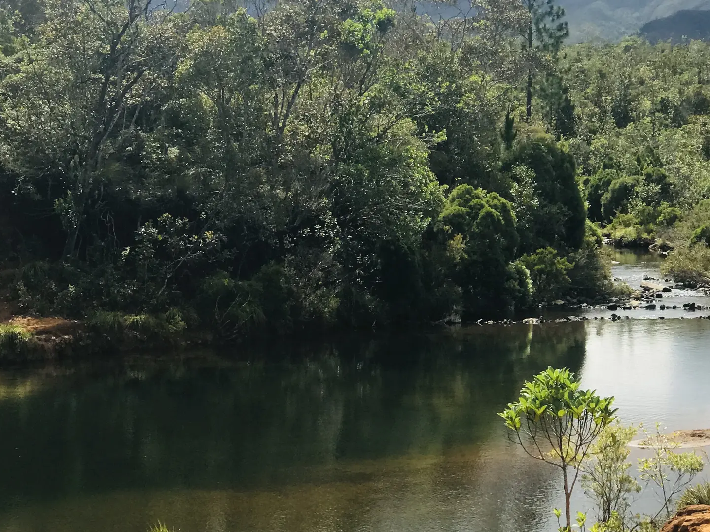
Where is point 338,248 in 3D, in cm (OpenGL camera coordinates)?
(-73, 80, -3529)

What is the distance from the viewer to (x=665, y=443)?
14.8 meters

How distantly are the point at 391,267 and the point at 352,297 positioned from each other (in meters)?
2.42

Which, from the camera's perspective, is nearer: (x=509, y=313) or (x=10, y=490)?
(x=10, y=490)

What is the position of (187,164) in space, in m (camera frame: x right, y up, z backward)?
(-7.31, 4.44, -34.63)

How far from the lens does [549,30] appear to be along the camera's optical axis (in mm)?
65484

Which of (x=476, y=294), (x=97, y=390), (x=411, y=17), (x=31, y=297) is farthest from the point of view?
(x=411, y=17)

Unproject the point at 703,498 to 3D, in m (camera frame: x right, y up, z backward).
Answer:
(6.09, -4.07, -13.84)

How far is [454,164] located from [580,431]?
34.4m

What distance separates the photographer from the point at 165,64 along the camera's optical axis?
34072 millimetres

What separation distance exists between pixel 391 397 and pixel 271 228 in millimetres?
11419

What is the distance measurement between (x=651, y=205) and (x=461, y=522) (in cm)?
5843

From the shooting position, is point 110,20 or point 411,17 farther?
point 411,17

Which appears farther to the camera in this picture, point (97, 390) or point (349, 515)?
point (97, 390)

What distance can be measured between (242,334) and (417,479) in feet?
56.4

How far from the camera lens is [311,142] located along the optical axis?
1429 inches

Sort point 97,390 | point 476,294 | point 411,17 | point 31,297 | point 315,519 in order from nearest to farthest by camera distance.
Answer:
point 315,519 → point 97,390 → point 31,297 → point 476,294 → point 411,17

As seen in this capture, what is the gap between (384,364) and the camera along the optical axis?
99.5ft

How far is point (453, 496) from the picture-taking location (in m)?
16.7

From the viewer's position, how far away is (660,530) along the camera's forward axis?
441 inches

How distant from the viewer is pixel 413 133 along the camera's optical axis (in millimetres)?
41298

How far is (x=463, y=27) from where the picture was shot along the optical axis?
5724 cm

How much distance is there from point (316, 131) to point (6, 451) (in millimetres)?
20725
